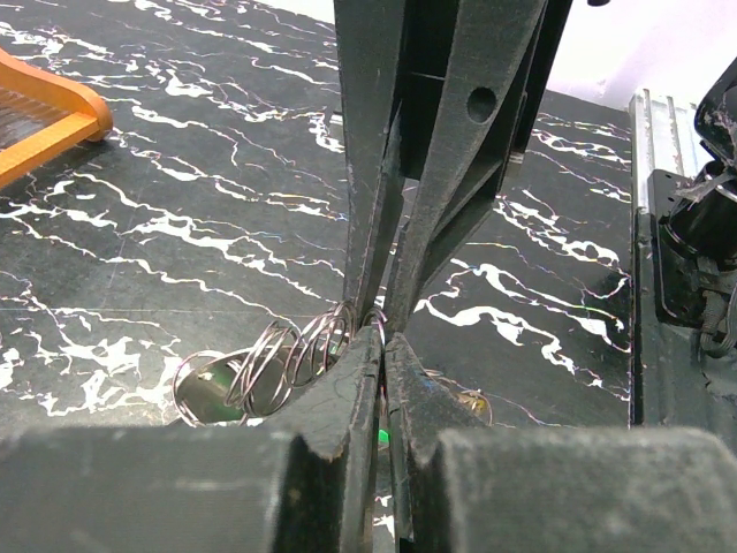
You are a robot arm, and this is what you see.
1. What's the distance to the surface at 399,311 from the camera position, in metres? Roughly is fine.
Close to 0.15m.
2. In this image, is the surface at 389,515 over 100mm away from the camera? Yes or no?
yes
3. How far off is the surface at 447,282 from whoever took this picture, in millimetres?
Close to 333mm.
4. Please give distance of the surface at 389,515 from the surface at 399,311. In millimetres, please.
Somewhere around 122mm.
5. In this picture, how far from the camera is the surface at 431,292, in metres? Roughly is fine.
It's roughly 0.33m from the lens.
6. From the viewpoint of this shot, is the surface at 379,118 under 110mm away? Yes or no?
no
